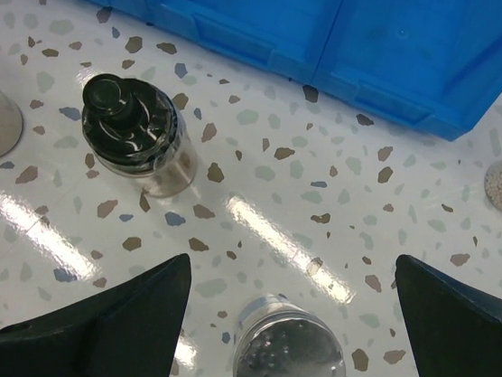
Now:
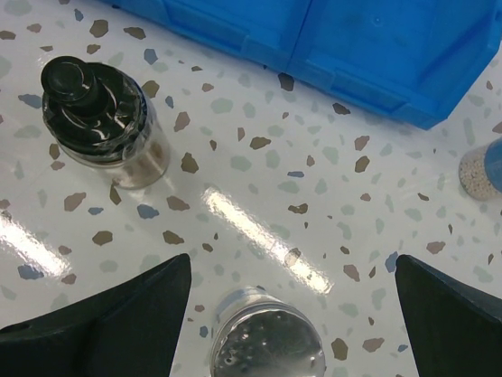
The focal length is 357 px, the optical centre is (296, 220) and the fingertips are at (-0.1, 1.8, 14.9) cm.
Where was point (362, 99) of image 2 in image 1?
[386, 111]
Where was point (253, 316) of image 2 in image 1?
[275, 324]
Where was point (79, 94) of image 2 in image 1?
[116, 109]
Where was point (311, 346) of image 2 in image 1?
[332, 356]
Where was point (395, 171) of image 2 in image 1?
[419, 182]
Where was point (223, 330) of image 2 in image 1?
[246, 337]
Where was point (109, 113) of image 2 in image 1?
[143, 126]
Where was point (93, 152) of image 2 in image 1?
[126, 162]
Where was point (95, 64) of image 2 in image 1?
[130, 80]
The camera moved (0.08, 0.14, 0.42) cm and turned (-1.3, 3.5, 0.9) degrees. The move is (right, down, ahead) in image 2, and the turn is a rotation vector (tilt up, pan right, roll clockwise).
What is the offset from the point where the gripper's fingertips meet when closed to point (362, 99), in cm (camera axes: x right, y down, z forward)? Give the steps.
Same point in image 1: (386, 111)
Lens distortion: small
With the camera's turn undone = (386, 111) rotated by (1.3, -3.5, -0.9) degrees = (362, 102)
Parallax in y = 102 - 99 = 3 px, too small to triangulate
Depth ≈ 33.7 cm
Right of the camera = (x - centre x) · depth / focal length = (362 - 296) · 33.7 / 357 = 6.2 cm
Down from the camera = (y - centre y) · depth / focal length = (99 - 220) · 33.7 / 357 = -11.4 cm
From the fingertips = (right, down, depth) - fingertips = (6.2, -11.4, 33.7) - (-0.1, 1.8, 14.9) = (6.3, -13.2, 18.8) cm
Between the fingers? no
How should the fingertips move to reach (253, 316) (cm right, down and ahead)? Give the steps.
Same point in image 1: (275, 324)
Lens distortion: small
With the camera's turn undone = (275, 324) rotated by (1.3, -3.5, -0.9) degrees = (255, 316)
Parallax in x = 255 - 253 = 2 px, too small to triangulate
Depth ≈ 17.6 cm
Right of the camera = (x - centre x) · depth / focal length = (253 - 296) · 17.6 / 357 = -2.1 cm
Down from the camera = (y - centre y) · depth / focal length = (316 - 220) · 17.6 / 357 = 4.7 cm
From the fingertips = (right, down, depth) - fingertips = (-2.1, 4.7, 17.6) - (-0.1, 1.8, 14.9) = (-2.0, 2.9, 2.7) cm
Between the fingers? no
